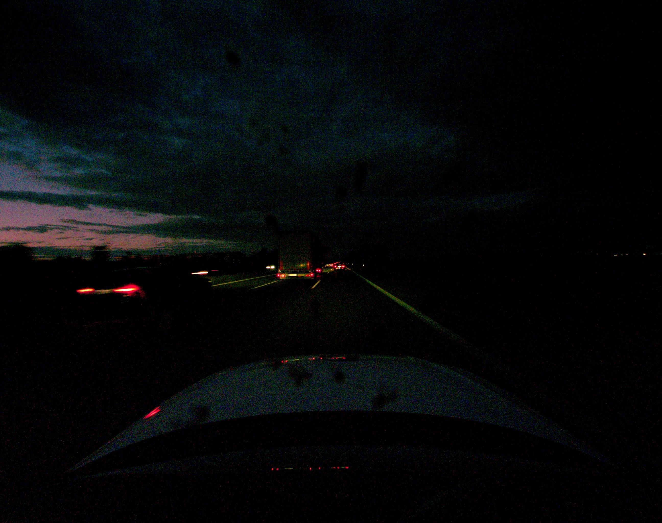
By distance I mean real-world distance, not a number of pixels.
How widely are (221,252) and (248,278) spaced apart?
5152 centimetres

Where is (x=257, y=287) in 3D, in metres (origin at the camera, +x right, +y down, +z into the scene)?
(-4.90, 1.71, 15.62)

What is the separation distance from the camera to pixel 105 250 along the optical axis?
105ft

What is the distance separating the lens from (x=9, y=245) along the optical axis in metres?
25.9

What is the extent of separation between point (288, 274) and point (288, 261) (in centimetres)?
93

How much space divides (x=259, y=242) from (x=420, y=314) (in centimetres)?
1329

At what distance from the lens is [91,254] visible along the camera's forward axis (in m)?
31.9

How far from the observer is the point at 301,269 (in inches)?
693

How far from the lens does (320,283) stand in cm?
1809

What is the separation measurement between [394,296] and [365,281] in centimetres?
884

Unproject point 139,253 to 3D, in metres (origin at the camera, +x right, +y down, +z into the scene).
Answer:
(-33.66, -1.14, 42.46)

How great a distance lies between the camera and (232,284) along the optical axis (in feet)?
58.7

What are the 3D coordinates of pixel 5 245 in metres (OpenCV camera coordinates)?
(-34.13, -1.54, 25.59)

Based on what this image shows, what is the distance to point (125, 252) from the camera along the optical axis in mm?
40051

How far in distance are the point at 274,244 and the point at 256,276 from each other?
464 inches

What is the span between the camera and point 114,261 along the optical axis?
37670 mm

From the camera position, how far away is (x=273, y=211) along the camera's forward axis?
17258 millimetres
